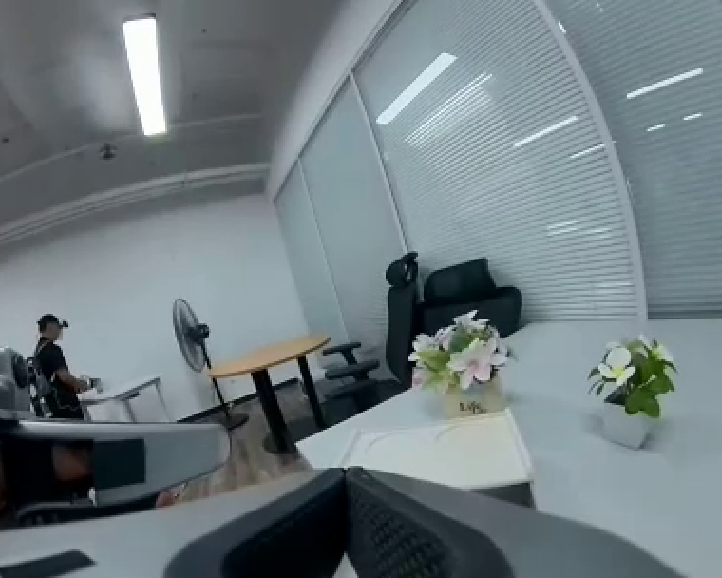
Of the two, the spot at (122, 200) and the spot at (441, 198), the one nearest the camera is the spot at (441, 198).
The direct distance between the spot at (430, 377) and the spot at (111, 215) works out to 4.1m.
From the lens, the spot at (111, 215) is about 2.9m away.
From the lens, the spot at (341, 192) is about 2.1m away.
Measured in 3D, the distance from the spot at (122, 200) to the spot at (441, 198) is 3.4m.
The spot at (430, 377) sits 0.5m from the camera.
From the camera's viewpoint, the closer of the spot at (601, 398) and the spot at (582, 352) is the spot at (601, 398).
